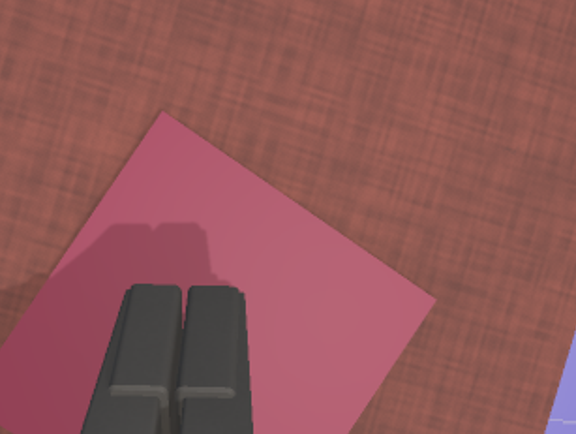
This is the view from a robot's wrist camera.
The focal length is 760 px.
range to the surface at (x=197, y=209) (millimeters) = 147
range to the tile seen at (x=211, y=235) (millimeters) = 147
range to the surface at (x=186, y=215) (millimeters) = 146
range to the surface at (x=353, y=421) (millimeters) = 155
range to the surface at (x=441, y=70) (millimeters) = 156
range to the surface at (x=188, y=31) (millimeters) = 147
